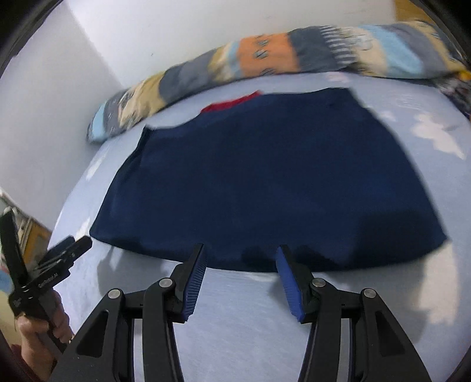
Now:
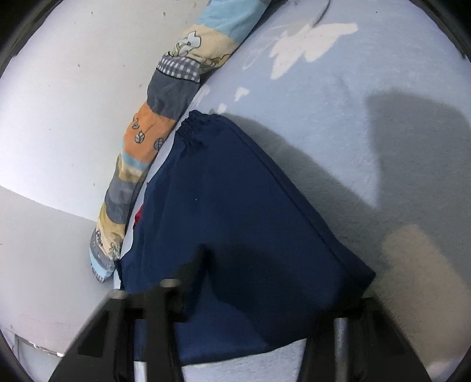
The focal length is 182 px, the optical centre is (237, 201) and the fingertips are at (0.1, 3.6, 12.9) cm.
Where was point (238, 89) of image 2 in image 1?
[386, 110]
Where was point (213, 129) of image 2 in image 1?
[369, 119]
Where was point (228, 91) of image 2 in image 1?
[376, 103]
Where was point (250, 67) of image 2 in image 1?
[399, 107]
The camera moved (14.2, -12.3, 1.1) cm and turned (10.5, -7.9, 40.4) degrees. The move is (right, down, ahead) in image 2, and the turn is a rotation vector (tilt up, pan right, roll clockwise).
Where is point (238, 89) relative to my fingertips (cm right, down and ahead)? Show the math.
Match in image 1: (386, 110)
Lens distortion: too large to triangulate
Depth ≈ 22.4 cm
Right of the camera ≈ 0.0 cm
Down from the camera ≈ -16.1 cm
Offset = (right, down, depth) - fingertips = (0.0, -16.1, 22.4) - (0.1, 3.6, 12.9) = (-0.1, -19.7, 9.5) cm
Is that point where the fingertips would close? no
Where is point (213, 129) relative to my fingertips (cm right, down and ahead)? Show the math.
Match in image 1: (369, 119)
Lens distortion: too large to triangulate
Depth ≈ 19.4 cm
Right of the camera ≈ -2.8 cm
Down from the camera ≈ -8.3 cm
Offset = (right, down, depth) - fingertips = (-2.8, -8.3, 19.4) - (0.1, 3.6, 12.9) = (-2.9, -11.9, 6.5) cm
Is that point where the fingertips would close? no
